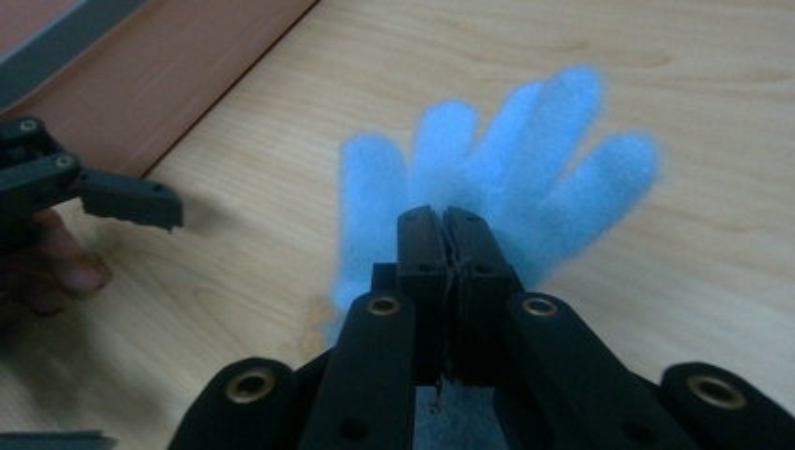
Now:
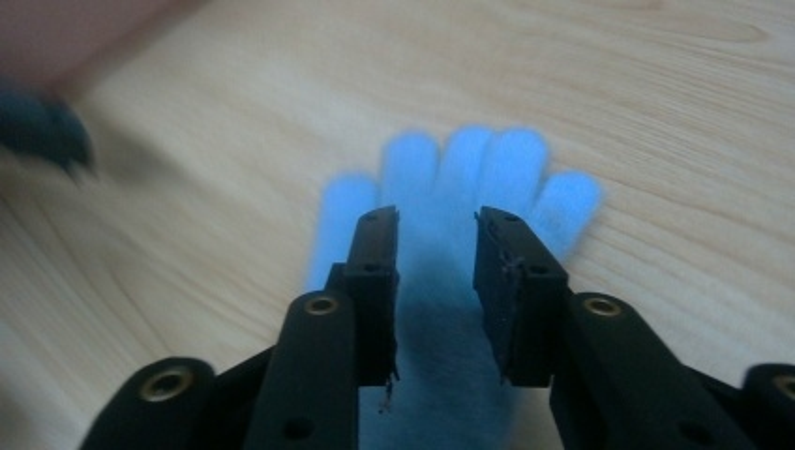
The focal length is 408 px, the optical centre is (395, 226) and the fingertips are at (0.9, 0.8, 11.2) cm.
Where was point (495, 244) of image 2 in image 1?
[451, 244]
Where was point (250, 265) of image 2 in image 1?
[296, 285]
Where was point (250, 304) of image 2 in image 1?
[301, 315]
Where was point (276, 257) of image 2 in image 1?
[314, 278]
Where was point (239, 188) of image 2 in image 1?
[280, 229]
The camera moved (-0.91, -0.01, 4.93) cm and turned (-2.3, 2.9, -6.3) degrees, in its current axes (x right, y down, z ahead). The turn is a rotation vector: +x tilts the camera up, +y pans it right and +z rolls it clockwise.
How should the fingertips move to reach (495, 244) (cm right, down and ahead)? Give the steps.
Match in image 1: (451, 244)
Lens distortion: small
Corrected for the turn = (451, 244) rotated by (2.3, -2.9, 6.3) degrees = (429, 232)
Shift in x = 429 − 495 = -66 px
Pixels from centre = 429 − 395 = 34 px
Depth = (focal length × move right − pixels from centre × move ahead) / shift = (408 × (-0.91) − 34 × 4.93) / (-66) = (-371.28 − 167.62) / (-66) = -538.9 / (-66) = 8.2 cm
Right of the camera = (x − centre x) × depth / focal length = (495 − 395) × 8.2 / 408 = 2.0 cm
Down from the camera = (y − centre y) × depth / focal length = (244 − 226) × 8.2 / 408 = 0.4 cm
Offset = (right, down, depth) − fingertips = (2.0, 0.4, 8.2) − (0.9, 0.8, 11.2) = (1.1, -0.4, -3.0) cm
Is that point where the fingertips would close? maybe
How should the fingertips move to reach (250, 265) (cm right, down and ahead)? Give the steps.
Match in image 1: (296, 285)
Lens distortion: small
Corrected for the turn = (296, 285) rotated by (2.3, -2.9, 6.3) degrees = (269, 257)
Shift in x = 269 − 250 = 19 px
Pixels from centre = 269 − 395 = -126 px
Depth = (focal length × move right − pixels from centre × move ahead) / shift = (408 × (-0.91) − (-126) × 4.93) / 19 = (-371.28 − (-621.18)) / 19 = 249.9 / 19 = 13.2 cm
Right of the camera = (x − centre x) × depth / focal length = (250 − 395) × 13.2 / 408 = -4.7 cm
Down from the camera = (y − centre y) × depth / focal length = (265 − 226) × 13.2 / 408 = 1.3 cm
Offset = (right, down, depth) − fingertips = (-4.7, 1.3, 13.2) − (0.9, 0.8, 11.2) = (-5.6, 0.5, 2.0) cm
Is that point where the fingertips would close? no
